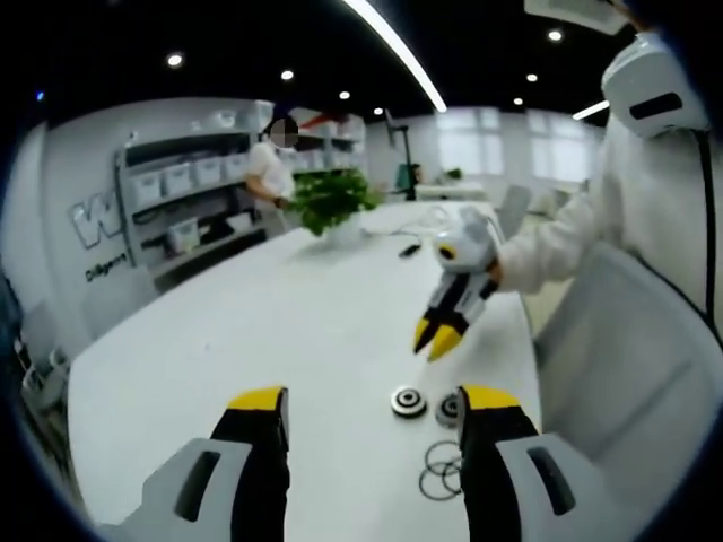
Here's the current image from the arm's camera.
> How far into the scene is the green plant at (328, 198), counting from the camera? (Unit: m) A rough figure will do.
0.79 m
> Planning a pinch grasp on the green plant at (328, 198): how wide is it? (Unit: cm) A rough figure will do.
27 cm
